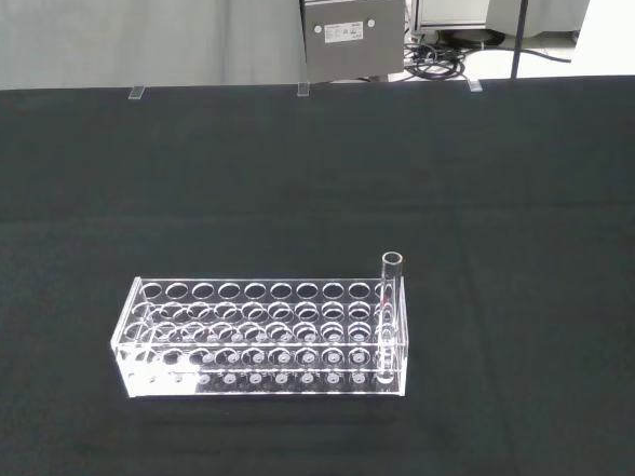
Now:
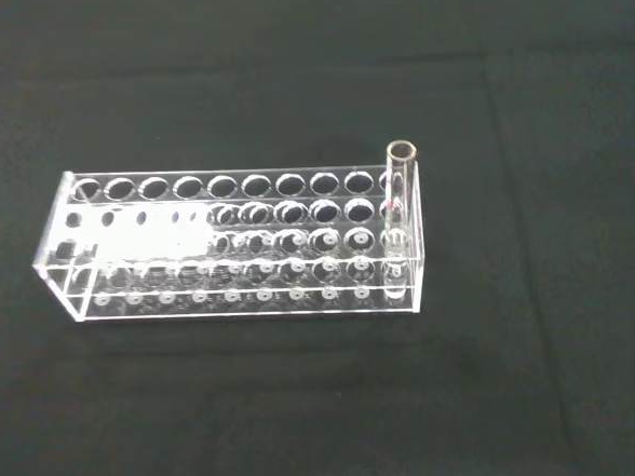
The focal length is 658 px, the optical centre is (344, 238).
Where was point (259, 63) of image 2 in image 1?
[280, 207]
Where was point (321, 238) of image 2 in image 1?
[328, 334]
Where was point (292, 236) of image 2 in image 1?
[305, 333]
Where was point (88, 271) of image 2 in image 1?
[146, 352]
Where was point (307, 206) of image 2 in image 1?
[319, 306]
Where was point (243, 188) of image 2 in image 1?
[271, 292]
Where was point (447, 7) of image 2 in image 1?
[426, 172]
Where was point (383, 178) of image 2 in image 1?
[378, 287]
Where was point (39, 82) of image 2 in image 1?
[104, 217]
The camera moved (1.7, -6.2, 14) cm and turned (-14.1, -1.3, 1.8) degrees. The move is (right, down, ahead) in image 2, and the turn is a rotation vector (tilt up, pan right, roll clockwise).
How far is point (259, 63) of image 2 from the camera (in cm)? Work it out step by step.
Match in image 1: (280, 207)
Lens distortion: small
Without the rotation = (280, 207) rotated by (14.1, 1.3, -1.8) degrees = (289, 42)
Parallax in x = 289 - 259 = 30 px
Pixels from centre = 289 - 344 = -55 px
Depth = (focal length × move right - pixels from centre × move ahead) / parallax = (658 × 1.7 - (-55) × 14) / 30 = (1118.6 - (-770)) / 30 = 1888.6 / 30 = 63.0 cm
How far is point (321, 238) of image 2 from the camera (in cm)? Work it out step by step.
Match in image 1: (328, 334)
Lens distortion: small
Without the rotation = (328, 334) rotated by (14.1, 1.3, -1.8) degrees = (344, 171)
Parallax in y = 171 - 238 = -67 px
Pixels from centre = 171 - 238 = -67 px
Depth = (focal length × move down - pixels from centre × move ahead) / parallax = (658 × (-6.2) - (-67) × 14) / (-67) = (-4079.6 - (-938)) / (-67) = -3141.6 / (-67) = 46.9 cm
